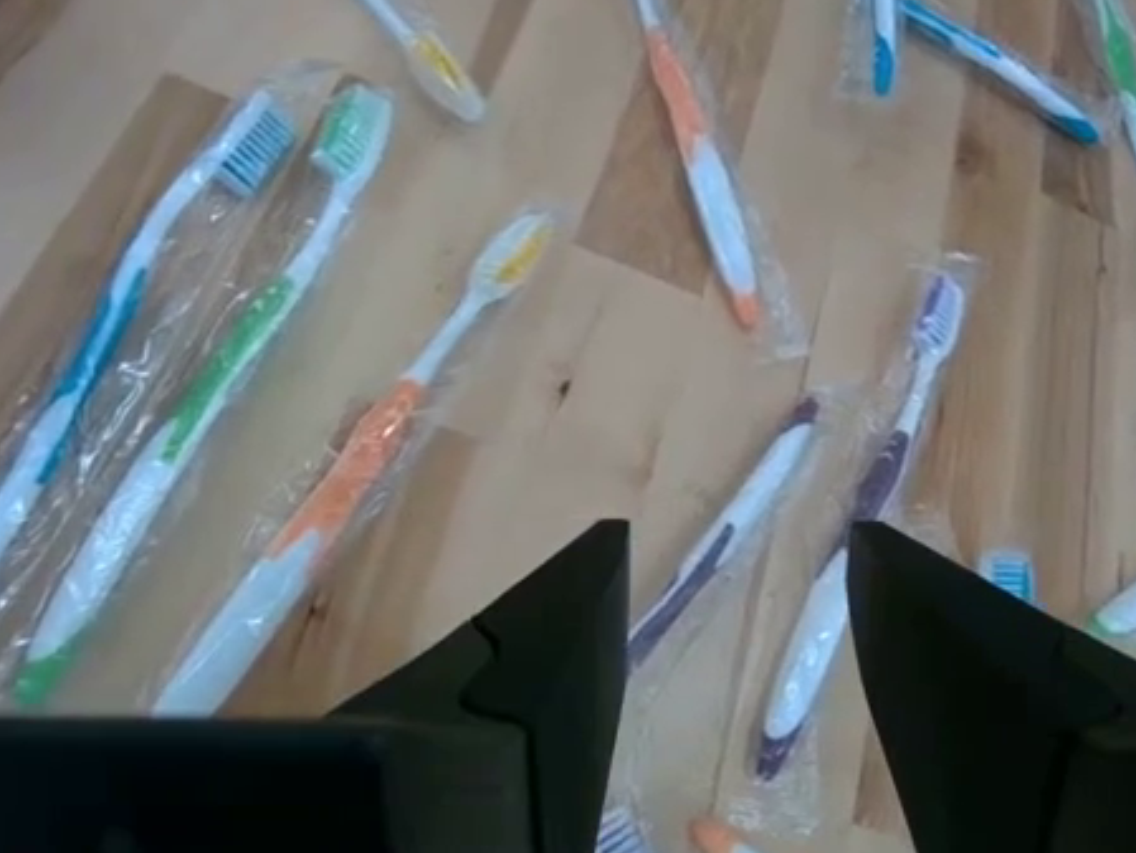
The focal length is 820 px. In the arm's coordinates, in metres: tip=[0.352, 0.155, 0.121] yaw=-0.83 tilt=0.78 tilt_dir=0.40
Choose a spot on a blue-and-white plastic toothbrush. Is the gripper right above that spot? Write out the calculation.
Blue-and-white plastic toothbrush: at (239, 160)
Going straight down, the gripper lands at: (552, 642)
Gap right in the picture ≈ -0.100 m
Gap up in the picture ≈ 0.128 m
Picture right, in the arm's axes = (cos(yaw), sin(yaw)) = (cos(-0.83), sin(-0.83)) = (0.675, -0.738)
Picture up, in the arm's axes = (-sin(yaw), cos(yaw)) = (0.738, 0.675)
Move = gap right × picture right + gap up × picture up = -0.100 × (0.675, -0.738) + 0.128 × (0.738, 0.675) = (0.027, 0.160) m
Goal = tip + move = (0.352, 0.155) + (0.027, 0.160) = (0.379, 0.315) m
Length of the move = √(0.027² + 0.160²) = 0.162 m
Lined up (within 0.02 m)? 0.162 ≥ 0.02, so no
